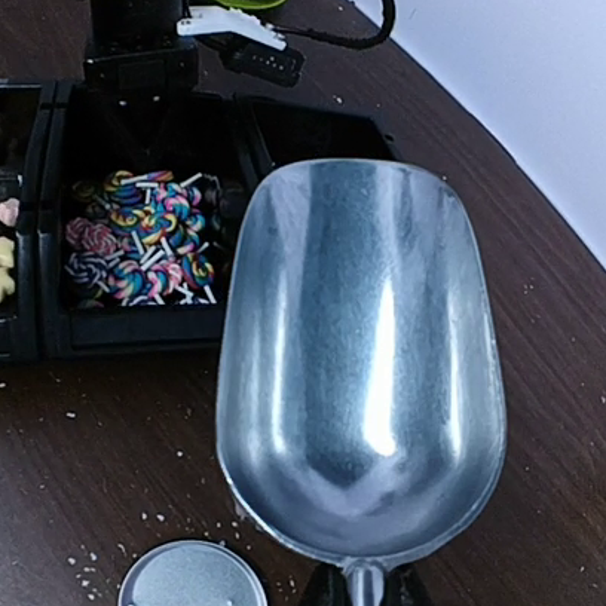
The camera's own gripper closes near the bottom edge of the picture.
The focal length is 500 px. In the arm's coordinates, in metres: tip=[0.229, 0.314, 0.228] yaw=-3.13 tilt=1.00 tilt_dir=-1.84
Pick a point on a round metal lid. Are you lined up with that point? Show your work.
Round metal lid: at (193, 605)
Spot straight below the gripper: (225, 577)
Offset right in the picture: about -0.018 m
Offset up in the picture: about -0.019 m
Picture right, in the arm's axes = (cos(yaw), sin(yaw)) = (cos(-3.13), sin(-3.13)) = (-1.000, -0.012)
Picture up, in the arm's axes = (-sin(yaw), cos(yaw)) = (0.012, -1.000)
Move = offset right * picture right + offset up * picture up = -0.018 * (-1.000, -0.012) + (-0.019) * (0.012, -1.000) = (0.018, 0.019) m
Goal = tip + move = (0.229, 0.314) + (0.018, 0.019) = (0.247, 0.333) m
Length of the move = sqrt(0.018^2 + 0.019^2) = 0.026 m
Lined up (within 0.02 m)? 0.026 >= 0.02, so no
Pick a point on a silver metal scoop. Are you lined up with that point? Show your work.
Silver metal scoop: at (361, 401)
Spot straight below the gripper: (225, 577)
Offset right in the picture: about -0.003 m
Offset up in the picture: about 0.038 m
Picture right, in the arm's axes = (cos(yaw), sin(yaw)) = (cos(-3.13), sin(-3.13)) = (-1.000, -0.012)
Picture up, in the arm's axes = (-sin(yaw), cos(yaw)) = (0.012, -1.000)
Move = offset right * picture right + offset up * picture up = -0.003 * (-1.000, -0.012) + 0.038 * (0.012, -1.000) = (0.003, -0.038) m
Goal = tip + move = (0.229, 0.314) + (0.003, -0.038) = (0.232, 0.276) m
Length of the move = sqrt(0.003^2 + (-0.038)^2) = 0.038 m
Lined up (within 0.02 m)? 0.038 >= 0.02, so no
